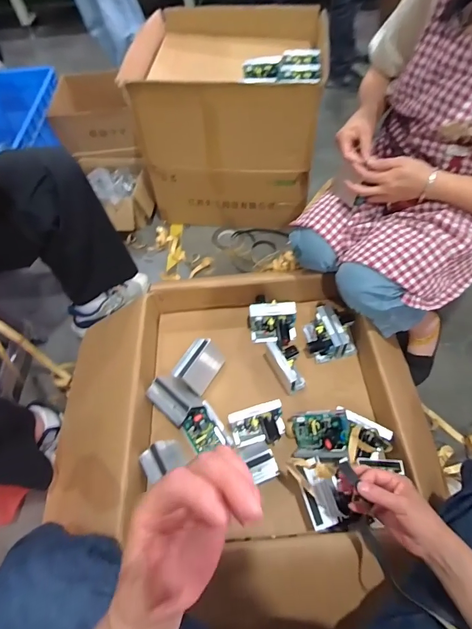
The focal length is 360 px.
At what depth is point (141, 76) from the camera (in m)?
1.133

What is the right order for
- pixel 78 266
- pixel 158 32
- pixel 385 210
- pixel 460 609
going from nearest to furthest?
pixel 460 609
pixel 385 210
pixel 78 266
pixel 158 32

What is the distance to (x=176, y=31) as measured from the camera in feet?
4.198

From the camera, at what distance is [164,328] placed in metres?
0.943

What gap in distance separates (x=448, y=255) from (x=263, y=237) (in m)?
0.744

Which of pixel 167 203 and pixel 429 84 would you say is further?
pixel 167 203

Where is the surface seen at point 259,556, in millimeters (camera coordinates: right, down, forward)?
(41, 422, 623)

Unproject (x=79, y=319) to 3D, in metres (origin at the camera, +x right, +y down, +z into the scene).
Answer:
(-0.479, 0.014, 1.097)

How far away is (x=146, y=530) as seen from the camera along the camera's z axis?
0.734ft

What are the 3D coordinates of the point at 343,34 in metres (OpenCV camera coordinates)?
(0.519, -1.348, 1.721)

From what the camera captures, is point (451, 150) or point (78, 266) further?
point (78, 266)

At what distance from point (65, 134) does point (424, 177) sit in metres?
1.279

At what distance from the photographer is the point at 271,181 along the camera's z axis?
1181mm

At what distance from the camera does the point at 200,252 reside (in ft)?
4.361

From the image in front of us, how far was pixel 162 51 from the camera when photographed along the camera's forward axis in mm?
1236

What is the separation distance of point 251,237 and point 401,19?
0.741 m

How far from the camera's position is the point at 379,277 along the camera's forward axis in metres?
0.696

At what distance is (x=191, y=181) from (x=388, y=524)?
1.109 meters

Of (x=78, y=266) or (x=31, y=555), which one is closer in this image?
(x=31, y=555)

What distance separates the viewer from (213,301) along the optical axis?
3.137ft

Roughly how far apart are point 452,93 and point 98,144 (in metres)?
1.206

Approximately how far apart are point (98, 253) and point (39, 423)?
0.448m

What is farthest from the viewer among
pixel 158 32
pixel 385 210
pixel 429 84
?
pixel 158 32
